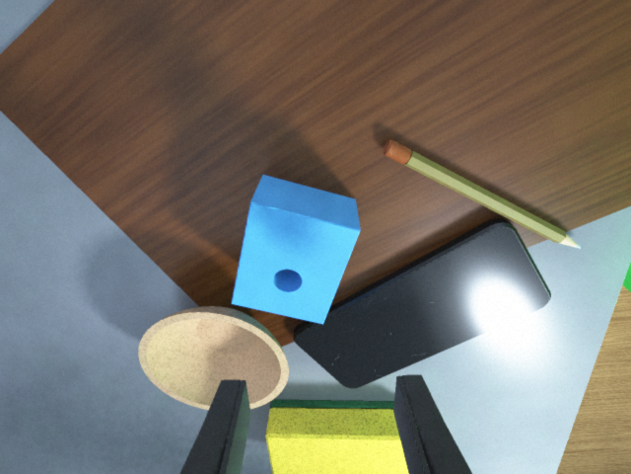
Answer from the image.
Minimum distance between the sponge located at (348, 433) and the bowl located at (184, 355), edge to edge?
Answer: 36 mm
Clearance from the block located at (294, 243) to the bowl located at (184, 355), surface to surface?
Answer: 11 mm
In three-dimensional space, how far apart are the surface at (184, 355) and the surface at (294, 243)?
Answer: 130 mm
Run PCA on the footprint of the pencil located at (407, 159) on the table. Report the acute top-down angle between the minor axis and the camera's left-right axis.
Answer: 67°
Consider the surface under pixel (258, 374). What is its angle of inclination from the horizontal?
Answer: 50°
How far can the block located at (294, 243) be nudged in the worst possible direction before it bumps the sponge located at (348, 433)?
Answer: 116 mm
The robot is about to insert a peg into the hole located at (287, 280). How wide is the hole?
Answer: 14 mm
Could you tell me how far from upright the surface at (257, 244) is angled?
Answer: 90°
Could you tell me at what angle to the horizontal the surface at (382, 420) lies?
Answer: 90°
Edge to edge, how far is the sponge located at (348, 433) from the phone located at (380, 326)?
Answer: 25 mm
